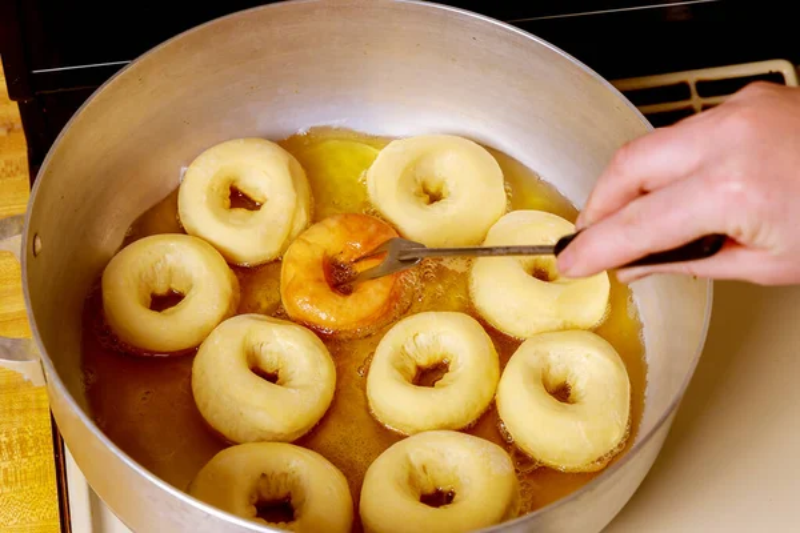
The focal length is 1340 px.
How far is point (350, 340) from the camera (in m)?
0.849
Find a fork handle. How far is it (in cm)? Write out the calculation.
Pixel: (668, 255)
Endpoints: (555, 251), (722, 247)
Size in the image = sqrt((722 - 555)^2 + (251 - 247)^2) = 167 px
Actual size: about 8.1 cm
Depth = focal length * actual size / size in the image = 1340 * 8.1 / 167 = 65.0 cm
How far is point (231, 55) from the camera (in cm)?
88.3
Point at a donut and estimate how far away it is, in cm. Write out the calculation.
Pixel: (263, 379)
Endpoints: (192, 373), (335, 384)
Size in the image = sqrt((335 - 192)^2 + (384 - 373)^2) = 143 px
Actual size: about 8.5 cm
Depth = focal length * actual size / size in the image = 1340 * 8.5 / 143 = 79.7 cm
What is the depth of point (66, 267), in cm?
83.3
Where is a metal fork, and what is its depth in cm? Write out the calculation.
Pixel: (418, 253)
Endpoints: (356, 261), (722, 245)
Size in the image = sqrt((722 - 356)^2 + (261 - 245)^2) = 366 px
Actual size: about 22.4 cm
Depth = focal length * actual size / size in the image = 1340 * 22.4 / 366 = 82.0 cm
